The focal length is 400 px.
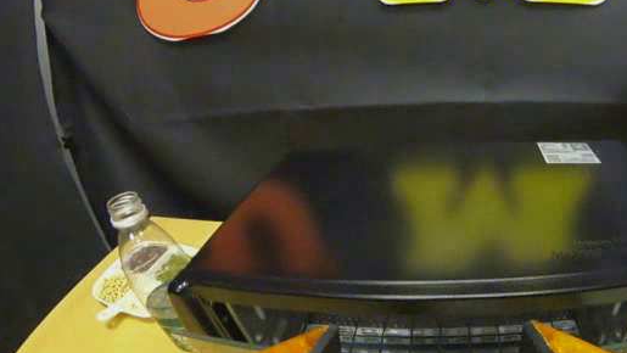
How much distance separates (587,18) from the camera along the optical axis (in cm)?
43.3

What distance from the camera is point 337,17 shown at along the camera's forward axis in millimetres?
559

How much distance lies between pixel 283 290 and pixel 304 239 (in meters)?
0.048

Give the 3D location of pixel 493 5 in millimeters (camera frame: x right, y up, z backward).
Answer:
(249, 297, -483)

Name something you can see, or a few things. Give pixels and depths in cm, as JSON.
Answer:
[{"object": "electric oven", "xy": [446, 269], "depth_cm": 17.1}]

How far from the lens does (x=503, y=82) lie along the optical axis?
0.512 m

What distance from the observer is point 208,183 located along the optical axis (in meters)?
0.722

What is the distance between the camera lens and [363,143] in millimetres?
608

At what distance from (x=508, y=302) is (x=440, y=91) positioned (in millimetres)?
466

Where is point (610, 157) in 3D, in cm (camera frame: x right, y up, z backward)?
(24.5, 1.9, -25.5)

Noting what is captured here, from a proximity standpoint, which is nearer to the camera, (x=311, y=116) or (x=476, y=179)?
(x=476, y=179)

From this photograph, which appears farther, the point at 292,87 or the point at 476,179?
the point at 292,87

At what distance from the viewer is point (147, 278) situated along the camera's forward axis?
279 millimetres

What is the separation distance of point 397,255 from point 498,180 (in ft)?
0.375

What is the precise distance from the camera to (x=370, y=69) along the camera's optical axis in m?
0.572

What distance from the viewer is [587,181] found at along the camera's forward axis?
8.76 inches

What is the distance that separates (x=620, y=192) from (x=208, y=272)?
0.869 ft

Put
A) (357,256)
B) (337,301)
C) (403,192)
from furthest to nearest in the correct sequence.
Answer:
(403,192), (357,256), (337,301)
